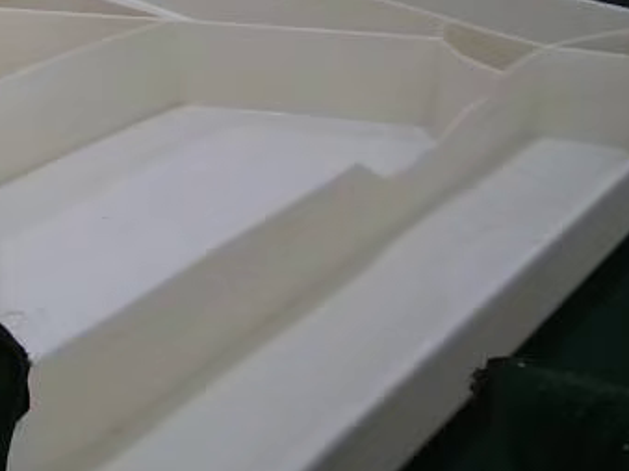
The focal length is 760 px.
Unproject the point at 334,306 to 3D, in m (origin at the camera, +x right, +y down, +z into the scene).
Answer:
(0.005, 0.019, 0.203)

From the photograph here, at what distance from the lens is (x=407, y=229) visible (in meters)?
0.231

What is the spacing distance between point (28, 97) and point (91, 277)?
3.33 inches

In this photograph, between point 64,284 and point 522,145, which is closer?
point 64,284

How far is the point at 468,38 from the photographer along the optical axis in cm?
30.8

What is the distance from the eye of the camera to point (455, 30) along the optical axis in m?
0.315

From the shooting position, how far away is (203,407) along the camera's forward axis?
17.0 centimetres

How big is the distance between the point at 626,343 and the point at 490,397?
11.4 centimetres

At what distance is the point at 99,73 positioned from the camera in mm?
276

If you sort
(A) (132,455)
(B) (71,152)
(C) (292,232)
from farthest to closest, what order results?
1. (B) (71,152)
2. (C) (292,232)
3. (A) (132,455)

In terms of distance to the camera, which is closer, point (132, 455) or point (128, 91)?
point (132, 455)

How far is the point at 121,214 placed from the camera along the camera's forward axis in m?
0.239

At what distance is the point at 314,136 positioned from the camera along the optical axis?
0.285 m

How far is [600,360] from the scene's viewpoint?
196 mm

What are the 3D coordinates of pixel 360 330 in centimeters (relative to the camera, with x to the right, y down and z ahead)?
(1.1, 2.5, 19.6)

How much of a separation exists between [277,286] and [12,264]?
8.2 centimetres

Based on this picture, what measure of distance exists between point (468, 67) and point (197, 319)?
0.150 meters

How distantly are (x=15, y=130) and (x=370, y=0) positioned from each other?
169 mm

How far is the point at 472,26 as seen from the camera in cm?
31.1

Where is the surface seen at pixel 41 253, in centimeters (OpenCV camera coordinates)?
(-8.2, 0.5, 21.9)

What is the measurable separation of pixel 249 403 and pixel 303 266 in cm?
4.2

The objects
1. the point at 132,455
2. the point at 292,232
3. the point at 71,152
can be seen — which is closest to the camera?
the point at 132,455

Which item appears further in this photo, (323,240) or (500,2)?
(500,2)
